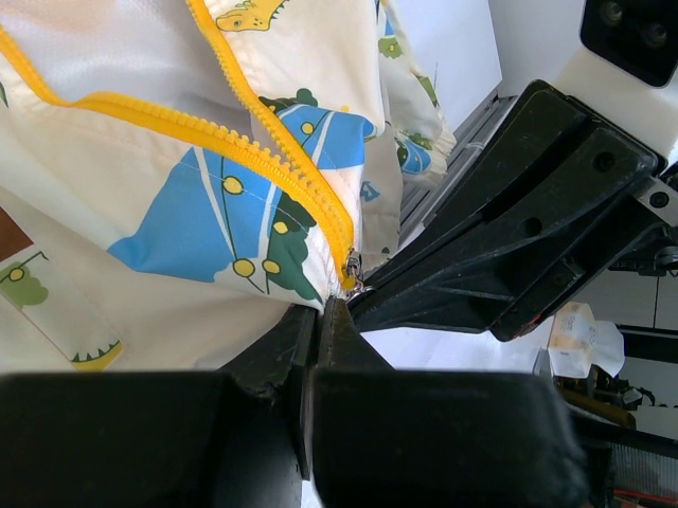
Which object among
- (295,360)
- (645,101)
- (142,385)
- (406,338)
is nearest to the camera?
(142,385)

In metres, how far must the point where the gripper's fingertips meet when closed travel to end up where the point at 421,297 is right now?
0.045

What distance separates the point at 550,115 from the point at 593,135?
0.018 metres

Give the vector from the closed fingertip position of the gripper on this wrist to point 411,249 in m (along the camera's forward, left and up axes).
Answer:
(0.018, -0.035, 0.020)

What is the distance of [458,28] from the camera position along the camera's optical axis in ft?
1.732

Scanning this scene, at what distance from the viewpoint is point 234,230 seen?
13.6cm

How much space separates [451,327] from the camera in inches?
7.51

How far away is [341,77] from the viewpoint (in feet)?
0.602

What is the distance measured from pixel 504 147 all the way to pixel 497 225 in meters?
0.035

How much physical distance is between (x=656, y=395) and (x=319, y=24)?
459.7cm

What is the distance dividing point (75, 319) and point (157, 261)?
0.103 m

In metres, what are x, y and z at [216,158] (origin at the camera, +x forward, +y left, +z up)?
(0.132, 0.039, 0.032)

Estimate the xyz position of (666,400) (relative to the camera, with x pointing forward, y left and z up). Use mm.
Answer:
(3544, -2822, -1229)

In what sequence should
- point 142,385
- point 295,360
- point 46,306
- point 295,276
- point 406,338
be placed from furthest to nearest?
point 406,338, point 46,306, point 295,276, point 295,360, point 142,385

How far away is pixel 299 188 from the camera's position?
0.459 feet

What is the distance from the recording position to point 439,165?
43.9 cm

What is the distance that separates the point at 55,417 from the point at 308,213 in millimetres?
109

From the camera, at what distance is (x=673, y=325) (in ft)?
8.581

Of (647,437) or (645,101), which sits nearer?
(645,101)

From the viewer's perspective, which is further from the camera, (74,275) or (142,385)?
(74,275)

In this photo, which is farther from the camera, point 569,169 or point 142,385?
point 569,169

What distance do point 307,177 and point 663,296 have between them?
3.469 m

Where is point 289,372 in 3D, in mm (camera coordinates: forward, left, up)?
(79, 9, -22)

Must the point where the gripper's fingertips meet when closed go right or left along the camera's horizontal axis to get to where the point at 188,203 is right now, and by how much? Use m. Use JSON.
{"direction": "left", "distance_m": 0.043}

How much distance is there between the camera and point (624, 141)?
0.482 ft

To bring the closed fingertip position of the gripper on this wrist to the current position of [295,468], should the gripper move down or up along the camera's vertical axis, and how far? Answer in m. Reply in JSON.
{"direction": "down", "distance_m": 0.024}

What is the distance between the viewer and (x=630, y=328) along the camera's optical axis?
269.7 cm
